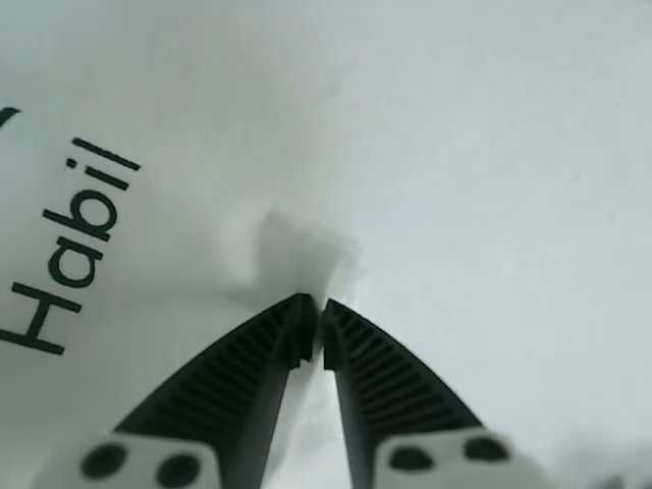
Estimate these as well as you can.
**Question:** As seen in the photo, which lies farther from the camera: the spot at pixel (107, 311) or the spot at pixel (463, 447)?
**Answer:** spot at pixel (107, 311)

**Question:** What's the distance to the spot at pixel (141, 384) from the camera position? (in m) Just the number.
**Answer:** 0.151

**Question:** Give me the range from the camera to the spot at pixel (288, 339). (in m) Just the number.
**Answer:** 0.120

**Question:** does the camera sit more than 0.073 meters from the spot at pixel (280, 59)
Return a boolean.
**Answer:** True

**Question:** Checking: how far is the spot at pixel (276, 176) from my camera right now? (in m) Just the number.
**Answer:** 0.158

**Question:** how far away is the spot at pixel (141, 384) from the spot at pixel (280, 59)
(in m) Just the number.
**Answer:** 0.118

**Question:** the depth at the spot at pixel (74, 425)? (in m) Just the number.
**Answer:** 0.146

